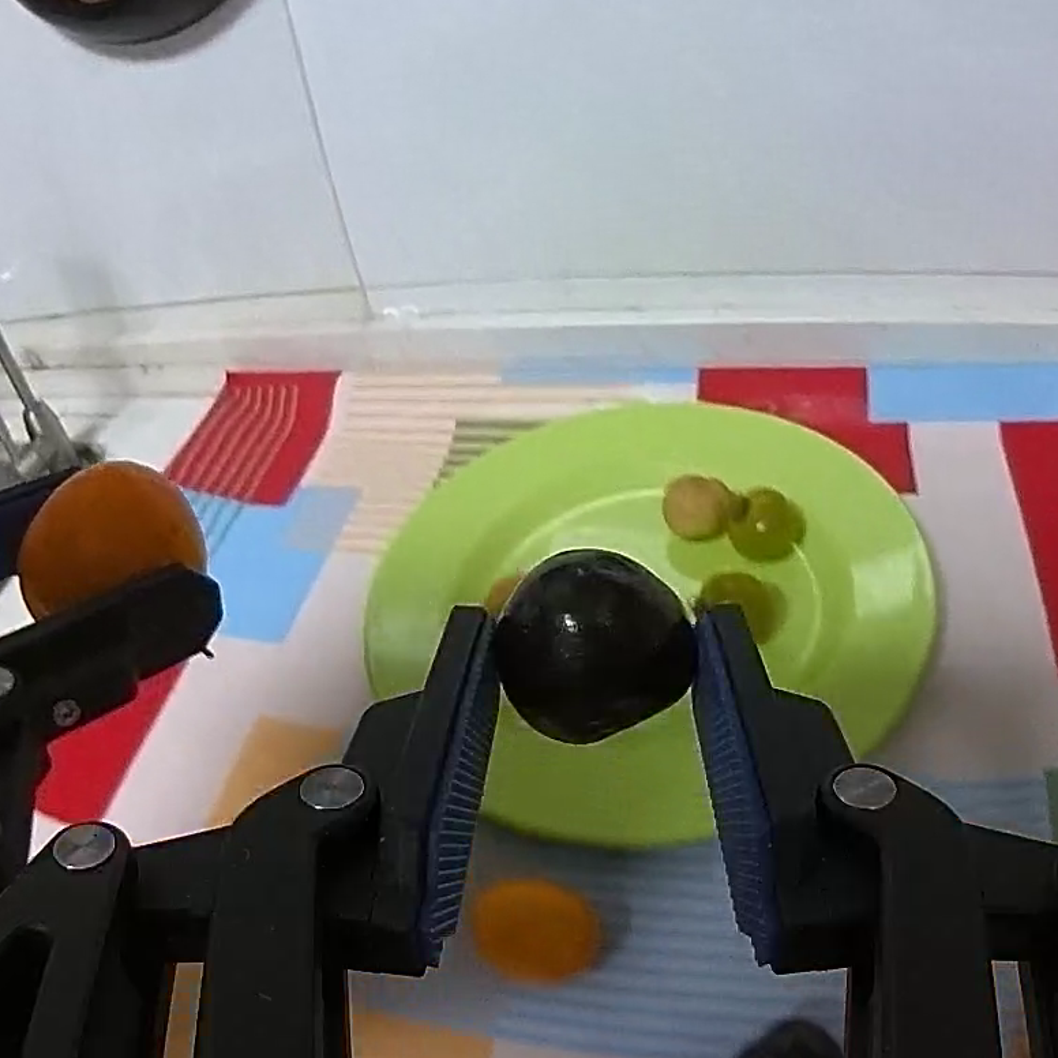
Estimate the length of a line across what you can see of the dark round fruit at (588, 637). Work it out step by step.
True size ~ 2.7 cm
Opposite edges: (548, 558), (632, 725)
Size in pixels = sqrt((632 - 548)**2 + (725 - 558)**2) = 187 px
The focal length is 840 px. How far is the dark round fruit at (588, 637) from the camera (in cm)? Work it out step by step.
Distance from the camera = focal length * true size / size in pixels = 840 * 2.7 / 187 = 12.1 cm
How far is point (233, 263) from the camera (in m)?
0.47
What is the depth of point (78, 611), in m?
0.11
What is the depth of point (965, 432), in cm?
37.8
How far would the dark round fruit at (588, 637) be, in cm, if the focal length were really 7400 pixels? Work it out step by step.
Distance from the camera = focal length * true size / size in pixels = 7400 * 2.7 / 187 = 106.8 cm
